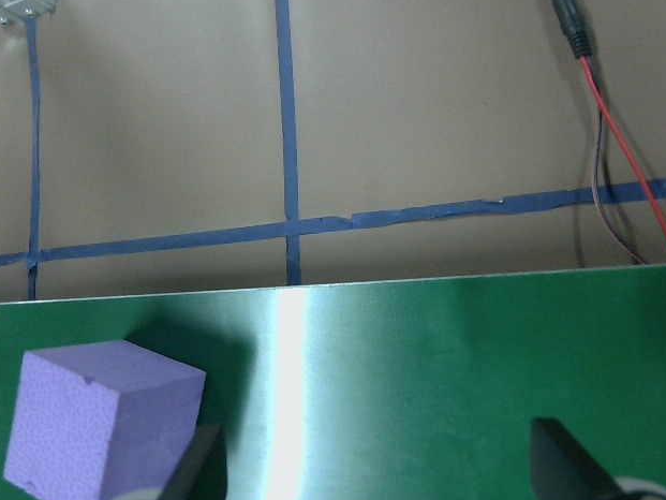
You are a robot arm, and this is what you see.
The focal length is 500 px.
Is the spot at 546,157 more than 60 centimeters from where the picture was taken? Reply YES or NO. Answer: NO
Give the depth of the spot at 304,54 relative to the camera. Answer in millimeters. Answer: About 334 millimeters from the camera.
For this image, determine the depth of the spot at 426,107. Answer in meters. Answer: Estimated at 0.297 meters.
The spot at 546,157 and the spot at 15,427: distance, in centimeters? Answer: ~30.1 centimeters
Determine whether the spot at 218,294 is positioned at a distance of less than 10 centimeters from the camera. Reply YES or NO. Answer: NO
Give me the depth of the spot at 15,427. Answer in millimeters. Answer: Looks like 237 millimeters.
